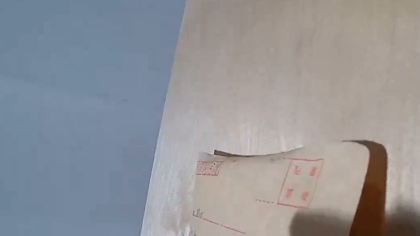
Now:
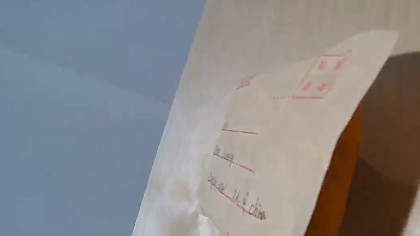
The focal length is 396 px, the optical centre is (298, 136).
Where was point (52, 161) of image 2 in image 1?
[65, 180]
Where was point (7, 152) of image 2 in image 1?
[22, 177]
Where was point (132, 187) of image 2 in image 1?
[144, 196]
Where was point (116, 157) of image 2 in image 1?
[126, 169]
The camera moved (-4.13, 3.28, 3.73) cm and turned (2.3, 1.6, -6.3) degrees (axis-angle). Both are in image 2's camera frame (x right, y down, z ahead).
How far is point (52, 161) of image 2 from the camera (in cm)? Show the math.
Same point in image 1: (65, 180)
Lens distortion: too large to triangulate
Depth by eye ≈ 129.3 cm
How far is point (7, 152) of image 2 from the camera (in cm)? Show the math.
Same point in image 1: (22, 177)
Lens distortion: too large to triangulate
Depth by eye ≈ 121.9 cm
